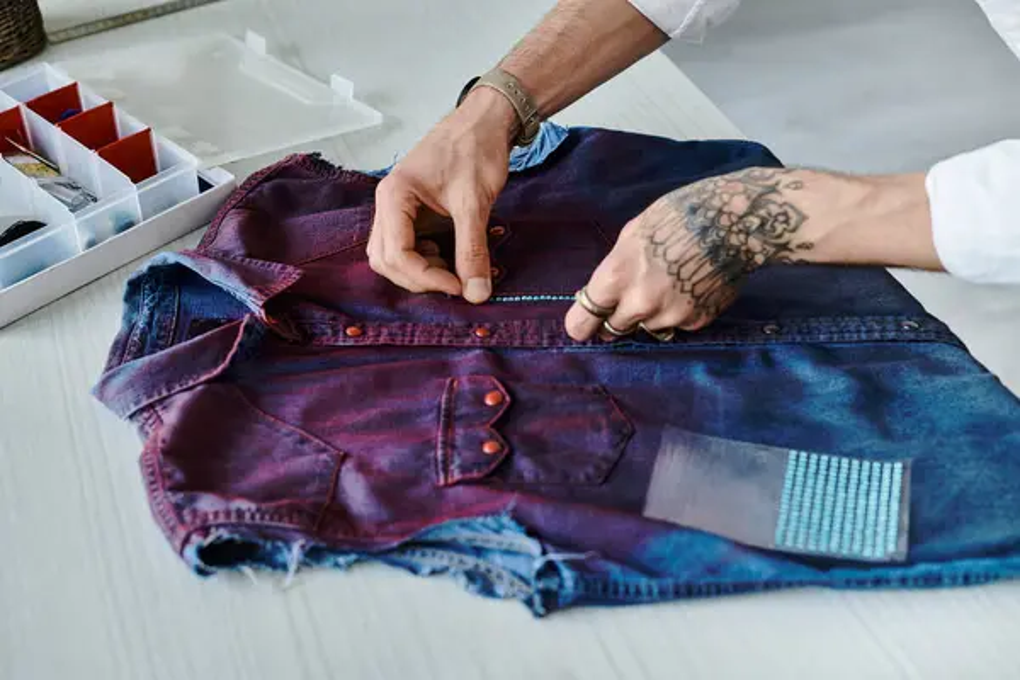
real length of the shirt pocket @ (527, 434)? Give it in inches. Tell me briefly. 5 inches or so.
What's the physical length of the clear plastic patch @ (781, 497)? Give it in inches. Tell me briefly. Estimated 6 inches.
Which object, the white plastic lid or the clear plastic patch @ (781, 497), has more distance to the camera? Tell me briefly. The white plastic lid, it's more distant.
